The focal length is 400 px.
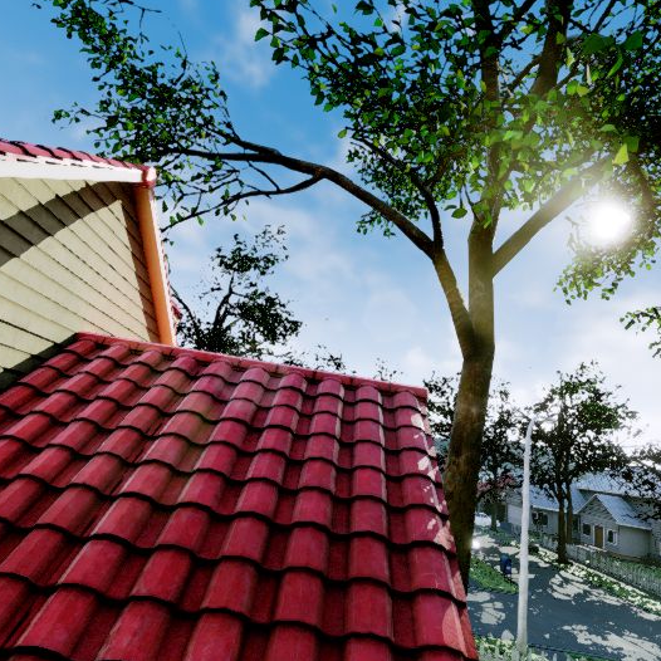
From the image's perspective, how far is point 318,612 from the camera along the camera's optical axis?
3.04 meters

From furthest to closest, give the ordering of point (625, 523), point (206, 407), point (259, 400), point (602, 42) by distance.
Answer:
point (625, 523) → point (259, 400) → point (206, 407) → point (602, 42)

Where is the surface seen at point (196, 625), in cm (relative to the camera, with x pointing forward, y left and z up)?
(288, 98, -216)

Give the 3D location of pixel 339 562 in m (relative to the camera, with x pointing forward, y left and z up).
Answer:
(3.48, -0.08, -2.05)

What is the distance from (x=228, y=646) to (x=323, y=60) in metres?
8.57

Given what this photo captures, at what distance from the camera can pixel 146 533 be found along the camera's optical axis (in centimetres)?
347

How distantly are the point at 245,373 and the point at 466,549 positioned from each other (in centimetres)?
819

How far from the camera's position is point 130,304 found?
24.5 ft

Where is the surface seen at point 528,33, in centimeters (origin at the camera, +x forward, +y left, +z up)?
(633, -305, 456)

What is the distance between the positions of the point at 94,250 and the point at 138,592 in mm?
5005

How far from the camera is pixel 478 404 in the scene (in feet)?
37.5

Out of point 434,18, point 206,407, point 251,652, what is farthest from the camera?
point 434,18

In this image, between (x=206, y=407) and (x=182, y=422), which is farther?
(x=206, y=407)

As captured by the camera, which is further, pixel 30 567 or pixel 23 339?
pixel 23 339

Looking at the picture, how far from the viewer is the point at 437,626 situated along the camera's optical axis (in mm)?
3026

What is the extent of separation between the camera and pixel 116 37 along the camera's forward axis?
14070mm

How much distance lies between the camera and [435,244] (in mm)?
12710

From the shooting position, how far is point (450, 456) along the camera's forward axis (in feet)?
36.7

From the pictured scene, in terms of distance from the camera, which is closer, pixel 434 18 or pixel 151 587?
pixel 151 587

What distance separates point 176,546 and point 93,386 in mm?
2725

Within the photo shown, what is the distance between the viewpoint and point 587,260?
16305 millimetres

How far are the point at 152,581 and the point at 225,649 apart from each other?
30.2 inches

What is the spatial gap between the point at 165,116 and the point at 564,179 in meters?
13.6
